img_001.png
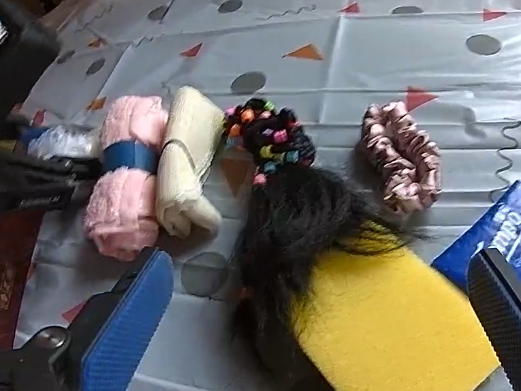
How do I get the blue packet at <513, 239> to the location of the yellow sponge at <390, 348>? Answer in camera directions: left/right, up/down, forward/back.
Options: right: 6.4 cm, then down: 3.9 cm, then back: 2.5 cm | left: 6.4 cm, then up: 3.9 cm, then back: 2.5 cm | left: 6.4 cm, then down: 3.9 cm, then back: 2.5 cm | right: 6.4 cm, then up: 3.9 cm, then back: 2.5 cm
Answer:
left: 6.4 cm, then down: 3.9 cm, then back: 2.5 cm
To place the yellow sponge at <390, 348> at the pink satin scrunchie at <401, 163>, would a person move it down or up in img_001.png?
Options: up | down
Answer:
up
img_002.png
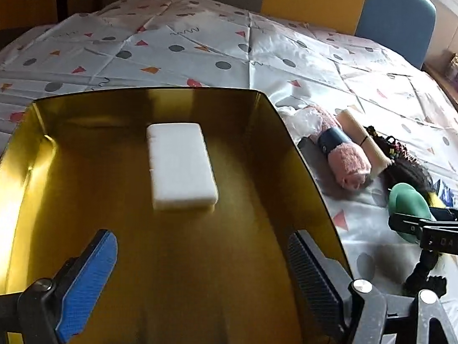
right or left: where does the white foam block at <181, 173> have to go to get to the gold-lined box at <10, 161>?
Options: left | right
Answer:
left
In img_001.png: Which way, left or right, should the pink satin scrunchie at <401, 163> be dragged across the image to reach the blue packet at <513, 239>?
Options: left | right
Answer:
right
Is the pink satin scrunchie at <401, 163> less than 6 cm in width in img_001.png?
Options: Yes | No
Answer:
Yes
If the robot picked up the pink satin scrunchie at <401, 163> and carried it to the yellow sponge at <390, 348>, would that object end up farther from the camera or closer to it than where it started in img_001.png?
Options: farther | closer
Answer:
closer
